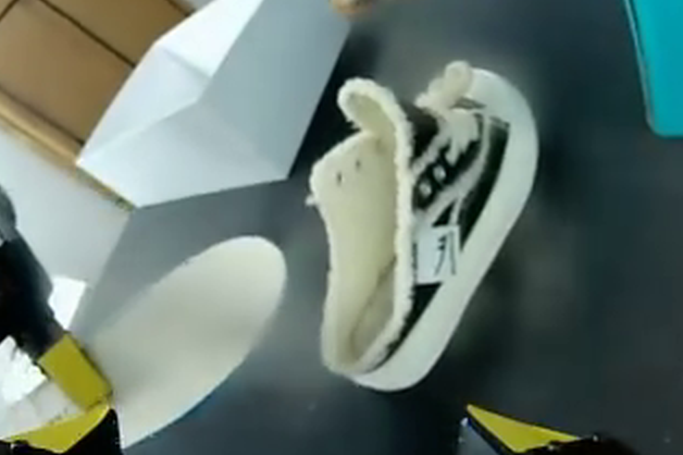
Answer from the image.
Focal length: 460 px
### How wide must the gripper open to fit around the shoe at (423, 194), in inches? Tell me briefly.
It's about 5.4 inches across.

### For this image, determine the depth of the white box at (214, 107). I need it in inches. Tell me briefly.
It's about 17.6 inches away.

